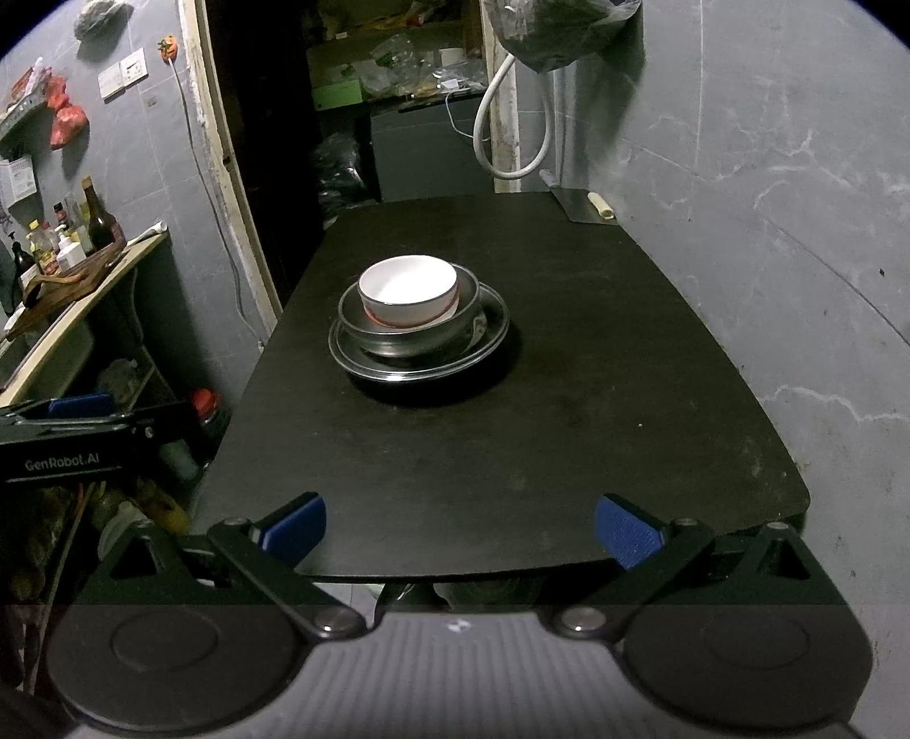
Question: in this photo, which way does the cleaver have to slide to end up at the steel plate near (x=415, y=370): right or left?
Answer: left

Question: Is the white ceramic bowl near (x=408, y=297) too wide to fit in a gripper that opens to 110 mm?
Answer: nope

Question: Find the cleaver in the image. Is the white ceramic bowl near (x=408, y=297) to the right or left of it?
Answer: left

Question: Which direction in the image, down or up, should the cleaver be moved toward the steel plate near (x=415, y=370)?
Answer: down

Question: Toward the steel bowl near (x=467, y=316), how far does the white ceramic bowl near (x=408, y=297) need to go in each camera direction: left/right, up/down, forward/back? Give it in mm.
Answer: 47 mm to the right; 14 mm down; 9 mm forward

